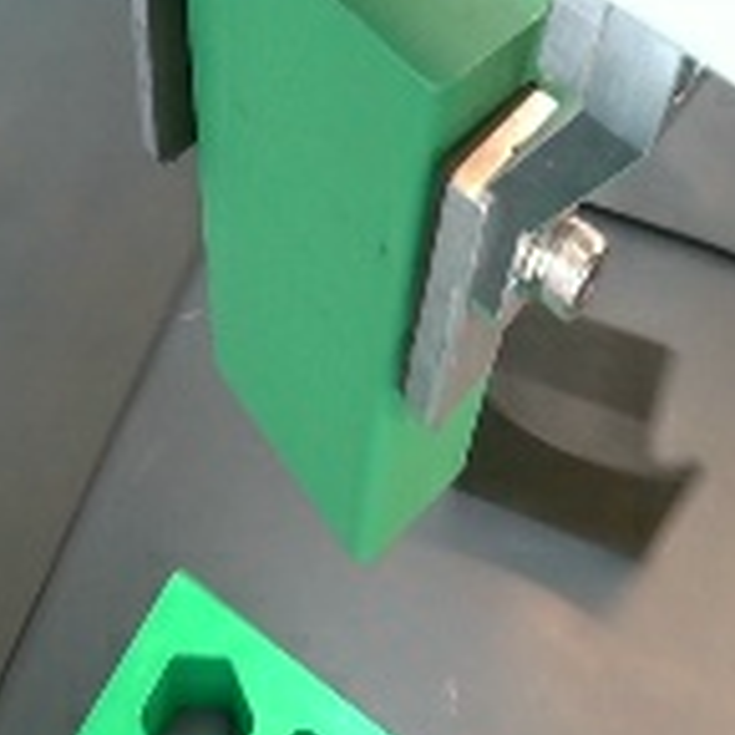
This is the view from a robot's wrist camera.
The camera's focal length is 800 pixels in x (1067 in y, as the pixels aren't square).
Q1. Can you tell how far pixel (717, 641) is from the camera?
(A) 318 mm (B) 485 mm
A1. B

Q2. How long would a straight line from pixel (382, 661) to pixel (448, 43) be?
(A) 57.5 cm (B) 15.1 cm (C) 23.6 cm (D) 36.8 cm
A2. D

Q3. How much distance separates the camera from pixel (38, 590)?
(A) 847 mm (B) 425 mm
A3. B

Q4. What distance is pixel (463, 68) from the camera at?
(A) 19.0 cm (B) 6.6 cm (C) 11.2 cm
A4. C

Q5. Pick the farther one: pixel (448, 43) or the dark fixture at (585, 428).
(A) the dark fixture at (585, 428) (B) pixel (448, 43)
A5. A

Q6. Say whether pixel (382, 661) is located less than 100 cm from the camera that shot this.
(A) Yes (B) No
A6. A

